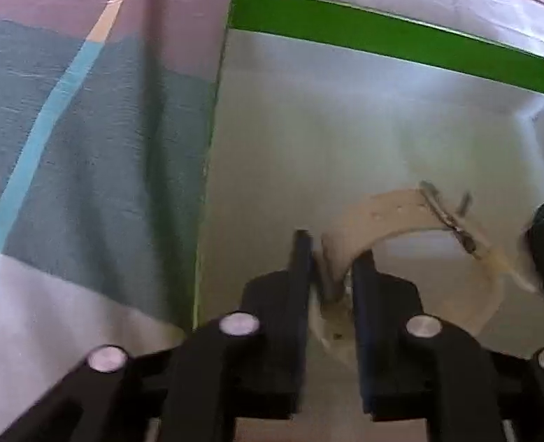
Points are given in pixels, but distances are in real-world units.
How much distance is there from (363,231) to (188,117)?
17.2 cm

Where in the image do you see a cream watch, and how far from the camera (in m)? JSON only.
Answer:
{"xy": [401, 221], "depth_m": 0.114}

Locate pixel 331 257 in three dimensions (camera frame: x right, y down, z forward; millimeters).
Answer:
(16, 10, 117)

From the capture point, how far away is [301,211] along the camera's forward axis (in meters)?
0.25

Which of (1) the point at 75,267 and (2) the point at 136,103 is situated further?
(2) the point at 136,103

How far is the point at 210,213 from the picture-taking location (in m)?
0.23

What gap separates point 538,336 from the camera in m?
0.24

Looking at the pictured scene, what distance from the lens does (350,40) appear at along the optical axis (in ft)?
0.80

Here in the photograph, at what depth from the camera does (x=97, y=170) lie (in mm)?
229

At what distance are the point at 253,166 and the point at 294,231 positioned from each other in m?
0.04

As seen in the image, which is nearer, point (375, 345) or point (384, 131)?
point (375, 345)

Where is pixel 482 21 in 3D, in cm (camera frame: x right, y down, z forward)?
(21.2, -19.8, 36.4)

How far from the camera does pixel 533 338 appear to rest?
9.36 inches

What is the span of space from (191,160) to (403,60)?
0.491ft

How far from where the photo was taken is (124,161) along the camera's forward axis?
0.765 feet

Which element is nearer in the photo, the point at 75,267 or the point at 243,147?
the point at 75,267

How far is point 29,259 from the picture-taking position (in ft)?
0.67

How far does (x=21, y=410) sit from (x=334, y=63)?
27.6cm
